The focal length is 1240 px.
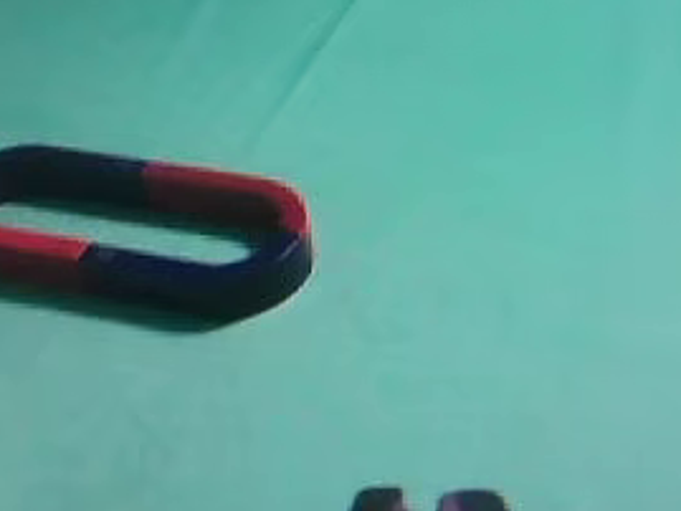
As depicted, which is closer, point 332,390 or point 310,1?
point 332,390

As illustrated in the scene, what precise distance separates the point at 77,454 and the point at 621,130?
0.27 meters

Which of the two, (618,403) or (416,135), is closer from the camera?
(618,403)

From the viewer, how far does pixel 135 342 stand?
473 millimetres

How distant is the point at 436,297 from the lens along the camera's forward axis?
1.560 ft

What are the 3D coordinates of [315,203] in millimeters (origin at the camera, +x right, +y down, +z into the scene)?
(-11, -22, 527)

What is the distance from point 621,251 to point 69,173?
0.764 ft

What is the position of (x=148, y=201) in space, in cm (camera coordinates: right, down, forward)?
(-8.0, -2.3, 52.4)

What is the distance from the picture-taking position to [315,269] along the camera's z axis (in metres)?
0.49

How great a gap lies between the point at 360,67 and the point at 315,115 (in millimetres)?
41

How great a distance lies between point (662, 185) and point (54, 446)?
0.846 feet

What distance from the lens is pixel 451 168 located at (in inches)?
20.96

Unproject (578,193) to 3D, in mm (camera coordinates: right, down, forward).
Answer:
(99, -26, 509)

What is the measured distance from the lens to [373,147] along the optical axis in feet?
1.81

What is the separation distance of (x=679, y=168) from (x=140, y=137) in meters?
0.24

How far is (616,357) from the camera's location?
0.44m

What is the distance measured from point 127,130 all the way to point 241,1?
0.12 m

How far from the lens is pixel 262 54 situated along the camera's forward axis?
2.029 feet

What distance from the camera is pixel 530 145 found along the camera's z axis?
0.54 meters

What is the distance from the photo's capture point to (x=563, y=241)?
1.607ft
